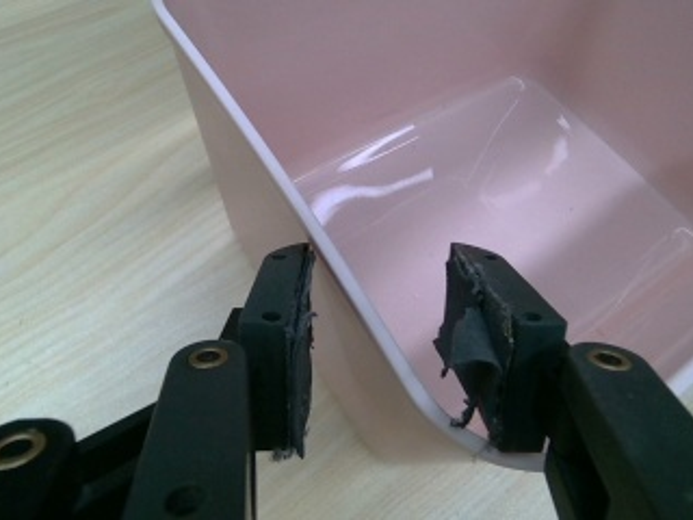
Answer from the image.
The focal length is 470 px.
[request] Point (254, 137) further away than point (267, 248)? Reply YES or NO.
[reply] NO
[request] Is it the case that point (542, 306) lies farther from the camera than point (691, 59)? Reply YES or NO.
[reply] NO
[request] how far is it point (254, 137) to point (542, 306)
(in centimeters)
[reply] 6.9
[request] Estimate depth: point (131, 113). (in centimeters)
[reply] 26.3
